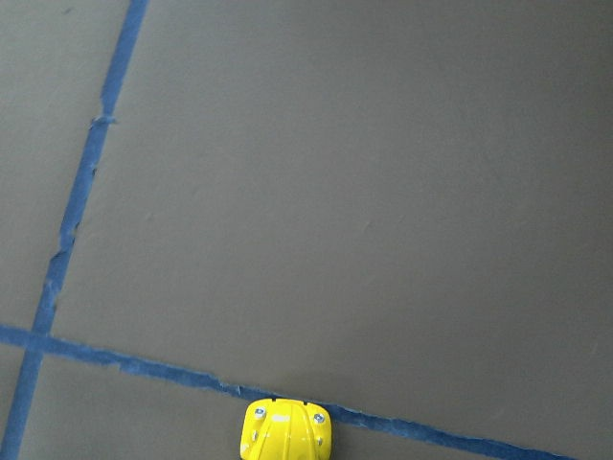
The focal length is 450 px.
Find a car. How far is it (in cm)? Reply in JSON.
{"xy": [282, 428], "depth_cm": 23.1}
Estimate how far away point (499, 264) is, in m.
0.268
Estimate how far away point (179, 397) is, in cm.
25.3
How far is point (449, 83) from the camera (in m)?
0.274
